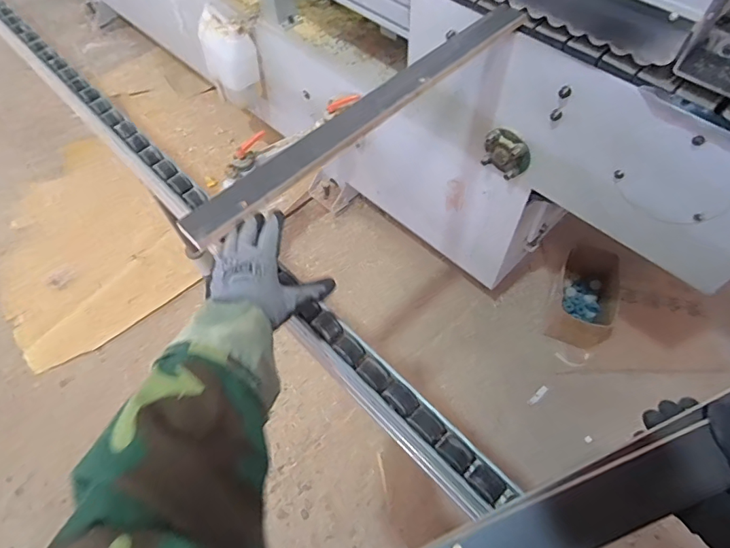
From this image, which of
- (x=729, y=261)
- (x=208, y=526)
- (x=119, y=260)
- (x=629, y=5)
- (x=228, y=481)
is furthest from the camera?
(x=119, y=260)

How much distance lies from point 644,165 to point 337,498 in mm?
1095

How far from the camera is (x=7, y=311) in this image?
1.607m

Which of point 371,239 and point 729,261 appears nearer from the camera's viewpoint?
point 729,261

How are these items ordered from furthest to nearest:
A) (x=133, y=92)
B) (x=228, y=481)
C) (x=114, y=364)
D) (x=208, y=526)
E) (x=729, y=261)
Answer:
(x=133, y=92) > (x=114, y=364) > (x=729, y=261) > (x=228, y=481) > (x=208, y=526)

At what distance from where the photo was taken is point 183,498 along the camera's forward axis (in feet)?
0.956

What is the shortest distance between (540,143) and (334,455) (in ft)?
3.265

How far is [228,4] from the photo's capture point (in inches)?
57.35

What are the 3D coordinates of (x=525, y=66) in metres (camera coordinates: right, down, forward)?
(0.296, -0.382, 0.860)

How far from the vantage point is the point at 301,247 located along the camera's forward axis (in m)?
1.707

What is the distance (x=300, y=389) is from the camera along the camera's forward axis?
1.429 meters

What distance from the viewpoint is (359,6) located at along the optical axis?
108.6 cm

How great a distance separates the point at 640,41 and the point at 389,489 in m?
1.178

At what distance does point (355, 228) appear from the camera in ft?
5.826

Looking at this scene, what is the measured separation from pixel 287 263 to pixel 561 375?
0.975 meters

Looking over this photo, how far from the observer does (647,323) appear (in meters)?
1.461

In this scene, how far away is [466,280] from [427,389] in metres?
0.395

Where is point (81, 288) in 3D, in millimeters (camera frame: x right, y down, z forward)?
(-1000, 52, 1653)

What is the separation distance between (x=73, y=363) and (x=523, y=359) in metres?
1.442

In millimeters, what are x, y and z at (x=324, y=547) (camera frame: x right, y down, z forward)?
(-105, 712, 1217)

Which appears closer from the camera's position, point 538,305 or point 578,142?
point 578,142

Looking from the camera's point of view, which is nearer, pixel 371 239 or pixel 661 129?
pixel 661 129

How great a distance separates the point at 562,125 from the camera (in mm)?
879
